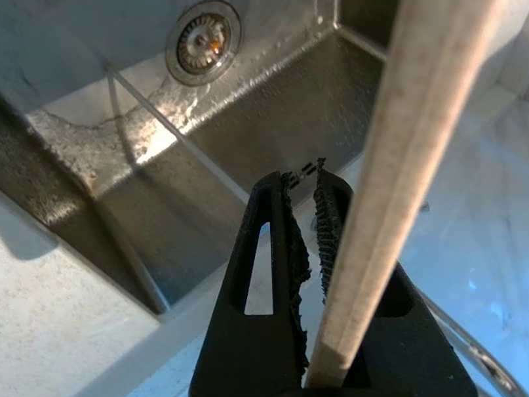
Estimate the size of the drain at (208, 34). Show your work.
Actual size ≈ 11.3 cm
Edges: (180, 81), (227, 4)
Size in the image = √((227 − 180)² + (81 − 4)²) = 90 px
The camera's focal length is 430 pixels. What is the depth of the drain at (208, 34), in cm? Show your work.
Distance = focal length × actual size / size in the image = 430 × 11.3 / 90 = 54.0 cm
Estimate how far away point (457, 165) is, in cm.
66.3
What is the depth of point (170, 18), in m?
0.487
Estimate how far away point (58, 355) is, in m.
0.372
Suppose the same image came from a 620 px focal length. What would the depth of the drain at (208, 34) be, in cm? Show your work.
Distance = focal length × actual size / size in the image = 620 × 11.3 / 90 = 77.8 cm
